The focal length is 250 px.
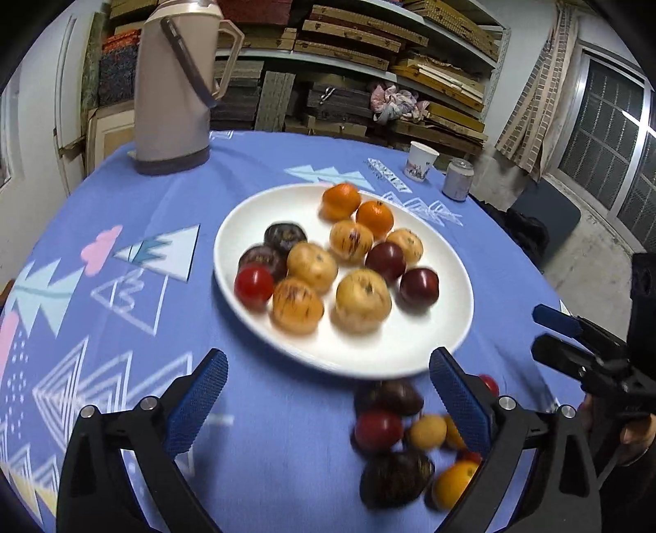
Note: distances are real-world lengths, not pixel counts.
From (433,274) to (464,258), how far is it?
169mm

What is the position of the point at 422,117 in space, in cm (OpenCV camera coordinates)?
(55.7, -96.2, 120.5)

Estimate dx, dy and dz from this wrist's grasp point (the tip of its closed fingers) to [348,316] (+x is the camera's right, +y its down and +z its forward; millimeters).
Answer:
(14, -8, 54)

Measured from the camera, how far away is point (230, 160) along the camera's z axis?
1.364 feet

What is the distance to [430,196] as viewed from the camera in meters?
0.49

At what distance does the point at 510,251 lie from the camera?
409mm

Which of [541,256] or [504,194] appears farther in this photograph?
[504,194]

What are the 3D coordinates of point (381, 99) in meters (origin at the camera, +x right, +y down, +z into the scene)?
(0.300, -1.028, 1.153)

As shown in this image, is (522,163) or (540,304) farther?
(522,163)

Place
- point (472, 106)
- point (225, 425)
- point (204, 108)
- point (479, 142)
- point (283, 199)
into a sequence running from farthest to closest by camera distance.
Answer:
1. point (479, 142)
2. point (472, 106)
3. point (204, 108)
4. point (283, 199)
5. point (225, 425)

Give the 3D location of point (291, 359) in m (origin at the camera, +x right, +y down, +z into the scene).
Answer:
(-0.028, 0.060, 0.182)

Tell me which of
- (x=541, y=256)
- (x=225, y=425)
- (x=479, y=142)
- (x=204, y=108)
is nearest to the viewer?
(x=225, y=425)

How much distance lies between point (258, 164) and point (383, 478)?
478 millimetres

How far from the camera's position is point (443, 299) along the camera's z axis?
247 mm

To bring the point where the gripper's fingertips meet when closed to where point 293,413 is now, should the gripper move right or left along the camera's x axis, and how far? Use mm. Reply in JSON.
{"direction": "left", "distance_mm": 24}

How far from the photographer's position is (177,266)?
0.22 m

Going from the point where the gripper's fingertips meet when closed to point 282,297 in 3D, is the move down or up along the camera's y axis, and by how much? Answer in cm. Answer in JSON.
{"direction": "up", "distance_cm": 2.3}

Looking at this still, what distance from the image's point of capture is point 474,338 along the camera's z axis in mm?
235

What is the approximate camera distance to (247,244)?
9.38 inches

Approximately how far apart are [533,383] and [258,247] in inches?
13.04

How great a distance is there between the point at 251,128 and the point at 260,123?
0.197 feet

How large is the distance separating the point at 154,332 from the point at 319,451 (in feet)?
0.50

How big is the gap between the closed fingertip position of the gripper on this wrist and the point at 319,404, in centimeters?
6.1

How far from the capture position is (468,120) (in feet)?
4.11

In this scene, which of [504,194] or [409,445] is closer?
[409,445]

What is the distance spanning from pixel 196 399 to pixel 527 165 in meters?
1.63

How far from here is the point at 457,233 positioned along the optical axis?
1.306 feet
